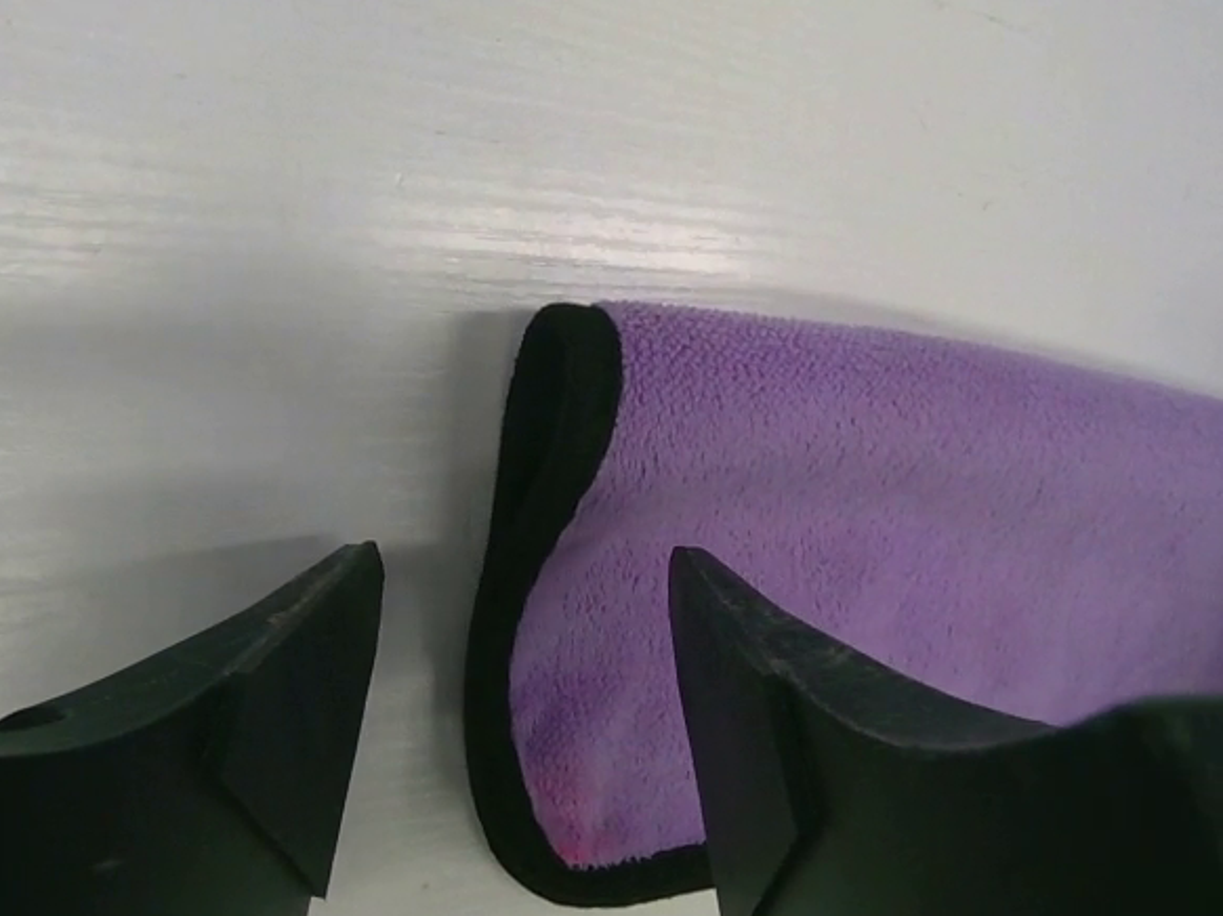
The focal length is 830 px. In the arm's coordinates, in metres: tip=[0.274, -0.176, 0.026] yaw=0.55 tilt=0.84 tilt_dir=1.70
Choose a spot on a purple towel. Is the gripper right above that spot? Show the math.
Purple towel: pixel (992, 517)
Where the gripper would land: (508, 551)
Gap right in the picture ≈ 0.130 m
Gap up in the picture ≈ -0.005 m (as if seen from straight overhead; perspective puts the point's pixel above the landing spot)
Picture right, in the arm's axes = (cos(yaw), sin(yaw)) = (cos(0.55), sin(0.55)) = (0.853, 0.523)
Picture up, in the arm's axes = (-sin(yaw), cos(yaw)) = (-0.523, 0.853)
Move = gap right · picture right + gap up · picture up = 0.130 · (0.853, 0.523) + (-0.005) · (-0.523, 0.853) = (0.114, 0.064) m
New position = tip + move = (0.274, -0.176) + (0.114, 0.064) = (0.388, -0.112) m
Length of the move = √(0.114² + 0.064²) = 0.131 m
Lined up (within 0.02 m)? 0.131 ≥ 0.02, so no
